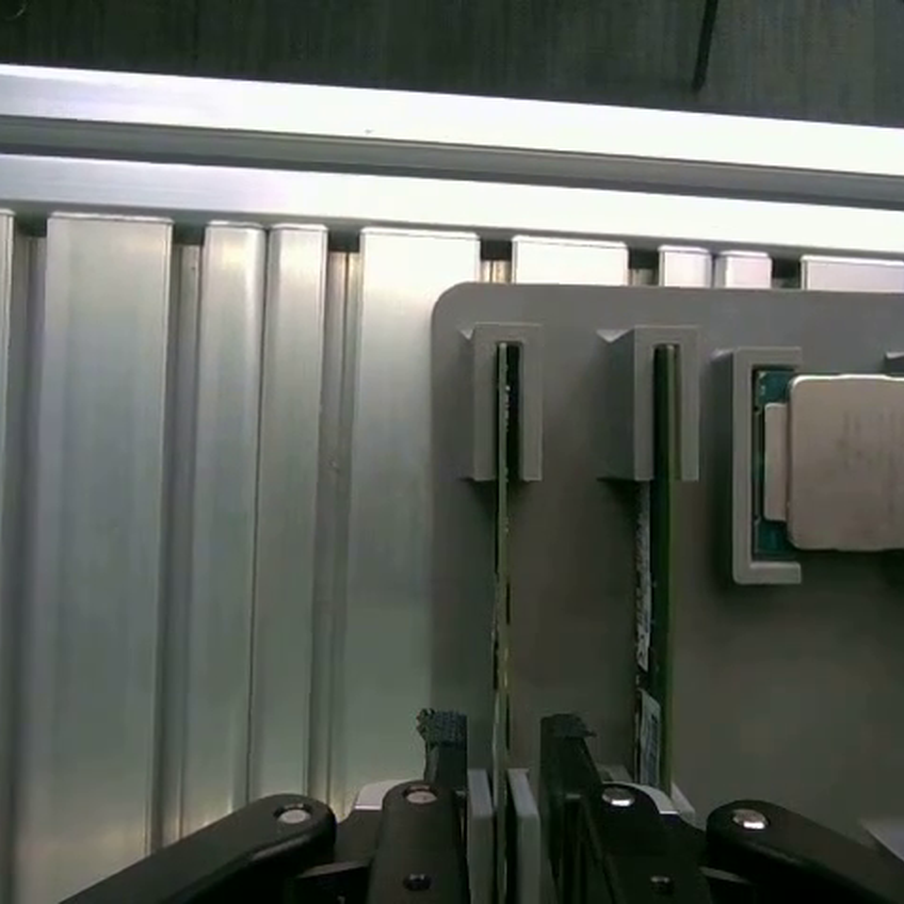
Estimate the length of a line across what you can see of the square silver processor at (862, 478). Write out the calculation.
Real size ≈ 4.3 cm
Edge pixels: (862, 375), (862, 550)
Size in pixels = 550 - 375 = 175 px
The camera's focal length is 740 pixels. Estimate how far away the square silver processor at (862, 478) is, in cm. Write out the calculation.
Depth = focal length × real size / size in pixels = 740 × 4.3 / 175 = 18.2 cm
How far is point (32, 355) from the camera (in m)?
0.190
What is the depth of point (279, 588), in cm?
19.2
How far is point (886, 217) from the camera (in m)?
0.205
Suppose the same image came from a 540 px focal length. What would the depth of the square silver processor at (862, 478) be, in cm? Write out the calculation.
Depth = focal length × real size / size in pixels = 540 × 4.3 / 175 = 13.3 cm
